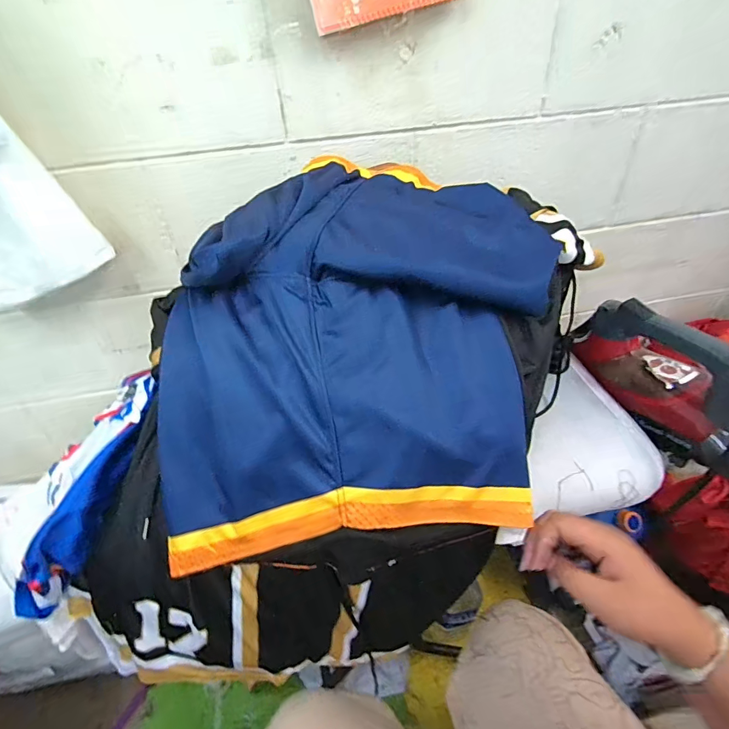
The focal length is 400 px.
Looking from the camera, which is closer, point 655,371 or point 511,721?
point 511,721

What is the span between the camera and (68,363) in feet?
2.539

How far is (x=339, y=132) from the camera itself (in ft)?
1.968

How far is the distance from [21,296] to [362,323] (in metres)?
0.588

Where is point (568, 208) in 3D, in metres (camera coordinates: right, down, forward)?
(0.384, -0.293, 0.749)

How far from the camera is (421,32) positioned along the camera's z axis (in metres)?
0.536

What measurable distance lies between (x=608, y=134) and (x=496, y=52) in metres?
0.246

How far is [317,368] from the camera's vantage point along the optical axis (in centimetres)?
31.8

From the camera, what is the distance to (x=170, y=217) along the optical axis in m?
0.627

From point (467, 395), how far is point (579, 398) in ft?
0.827

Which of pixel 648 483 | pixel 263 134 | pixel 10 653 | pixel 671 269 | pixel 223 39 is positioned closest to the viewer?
pixel 648 483

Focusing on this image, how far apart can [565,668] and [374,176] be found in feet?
1.986

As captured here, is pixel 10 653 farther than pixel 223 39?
Yes

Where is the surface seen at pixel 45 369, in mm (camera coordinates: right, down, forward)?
(-618, 9, 771)

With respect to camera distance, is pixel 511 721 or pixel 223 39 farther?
pixel 223 39

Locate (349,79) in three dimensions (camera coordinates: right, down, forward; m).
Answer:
(-0.020, -0.401, 0.561)

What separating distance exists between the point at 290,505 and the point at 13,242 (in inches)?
22.46

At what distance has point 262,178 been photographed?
0.620m

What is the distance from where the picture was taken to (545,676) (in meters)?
0.461

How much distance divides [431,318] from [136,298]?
1.883 ft

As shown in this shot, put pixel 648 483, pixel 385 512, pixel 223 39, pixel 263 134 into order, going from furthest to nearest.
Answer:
pixel 263 134 → pixel 223 39 → pixel 648 483 → pixel 385 512

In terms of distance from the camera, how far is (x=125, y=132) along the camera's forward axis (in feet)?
1.785

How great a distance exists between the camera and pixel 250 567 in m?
0.365
